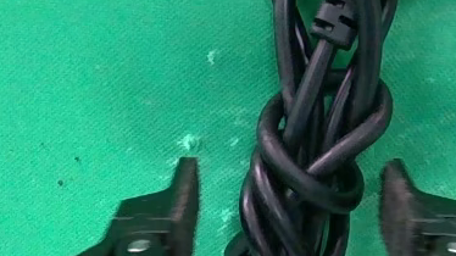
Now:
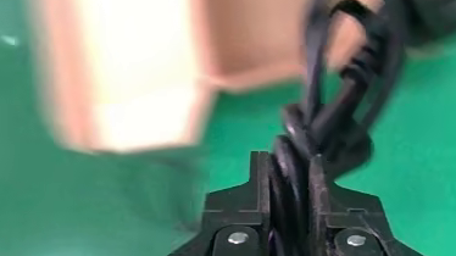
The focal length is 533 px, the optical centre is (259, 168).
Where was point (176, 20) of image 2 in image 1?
out of view
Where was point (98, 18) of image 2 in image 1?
out of view
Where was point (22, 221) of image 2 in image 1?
out of view
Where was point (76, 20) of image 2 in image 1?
out of view
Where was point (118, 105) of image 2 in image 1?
out of view
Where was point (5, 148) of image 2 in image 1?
out of view
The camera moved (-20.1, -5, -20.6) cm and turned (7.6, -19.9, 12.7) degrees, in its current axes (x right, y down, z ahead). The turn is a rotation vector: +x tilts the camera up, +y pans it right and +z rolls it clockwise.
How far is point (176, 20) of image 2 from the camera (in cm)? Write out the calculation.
Match in image 1: out of view, so can't triangulate
Depth ≈ 50.3 cm
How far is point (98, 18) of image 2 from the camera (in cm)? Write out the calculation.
Match in image 1: out of view, so can't triangulate
Depth ≈ 53.7 cm
